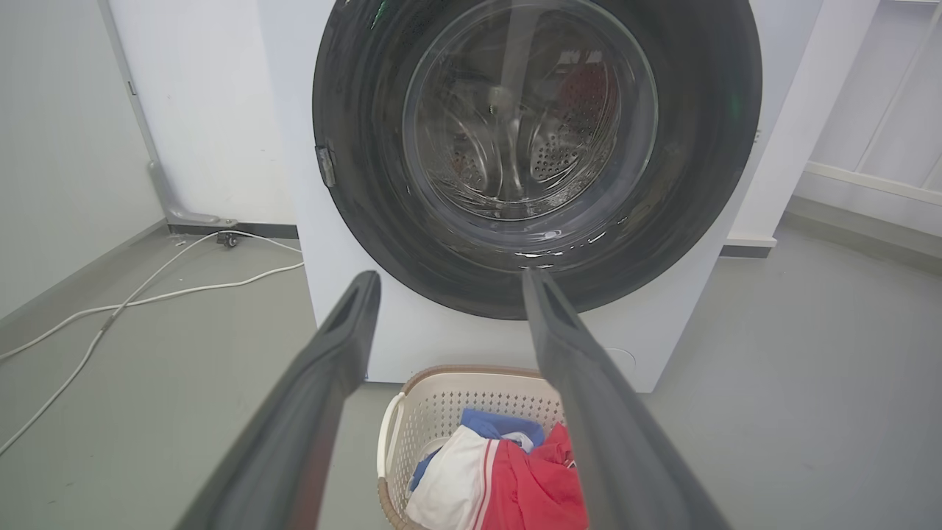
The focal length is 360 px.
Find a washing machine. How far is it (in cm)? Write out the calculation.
Pixel: (518, 133)
Endpoints: (294, 195), (742, 195)
Apparent size = 742 − 294 = 448 px
Physical size ≈ 59.4 cm
Distance = focal length × physical size ÷ apparent size = 360 × 59.4 ÷ 448 = 47.7 cm
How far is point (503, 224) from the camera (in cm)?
54.1
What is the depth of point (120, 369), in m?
0.70
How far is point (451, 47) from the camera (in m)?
0.41
